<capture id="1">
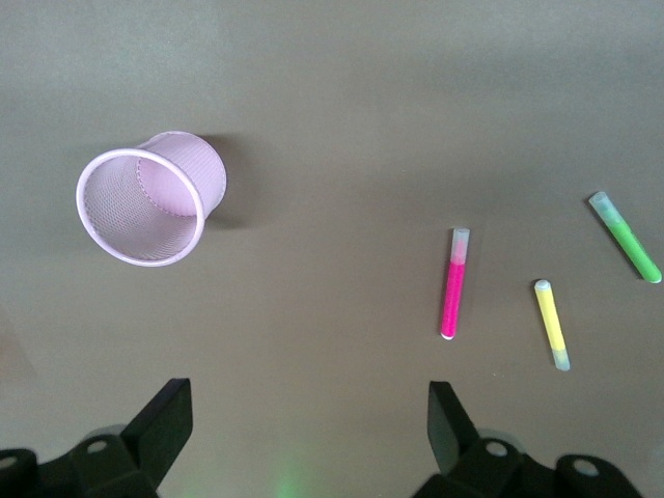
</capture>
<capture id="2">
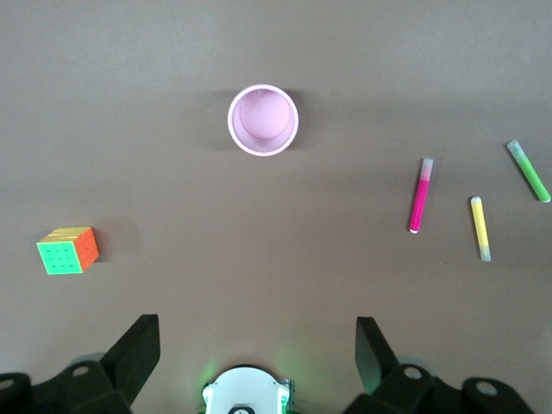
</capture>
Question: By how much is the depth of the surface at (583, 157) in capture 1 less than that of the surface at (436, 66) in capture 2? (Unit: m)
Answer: 0.118 m.

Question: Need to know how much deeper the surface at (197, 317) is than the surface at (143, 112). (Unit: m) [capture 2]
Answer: About 0.148 m.

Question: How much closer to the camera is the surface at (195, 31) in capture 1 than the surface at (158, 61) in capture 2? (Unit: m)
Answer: 0.164 m.

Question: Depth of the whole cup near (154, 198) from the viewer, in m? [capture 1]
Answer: About 0.380 m.

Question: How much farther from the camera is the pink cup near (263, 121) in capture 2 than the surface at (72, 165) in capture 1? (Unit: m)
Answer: 0.146 m.

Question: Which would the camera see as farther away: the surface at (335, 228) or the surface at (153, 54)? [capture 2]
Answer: The surface at (335, 228).

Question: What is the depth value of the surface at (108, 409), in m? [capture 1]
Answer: About 0.503 m.

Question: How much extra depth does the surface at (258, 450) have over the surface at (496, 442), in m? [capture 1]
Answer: About 0.436 m.

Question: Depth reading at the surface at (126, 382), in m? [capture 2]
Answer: About 0.121 m.

